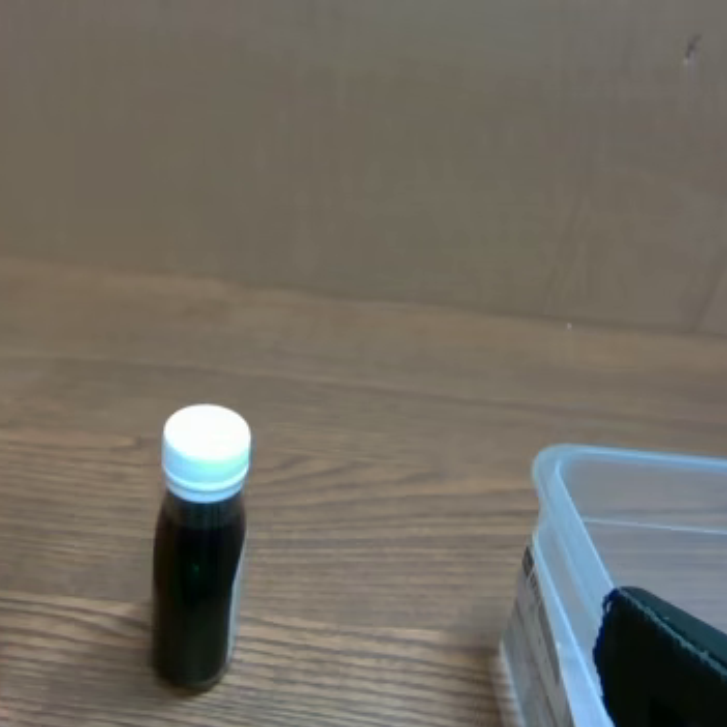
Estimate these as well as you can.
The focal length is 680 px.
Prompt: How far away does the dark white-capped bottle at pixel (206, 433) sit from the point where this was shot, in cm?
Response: About 22.3cm from the camera.

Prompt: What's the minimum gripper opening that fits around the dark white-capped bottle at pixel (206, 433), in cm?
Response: Best guess: 3.0cm.

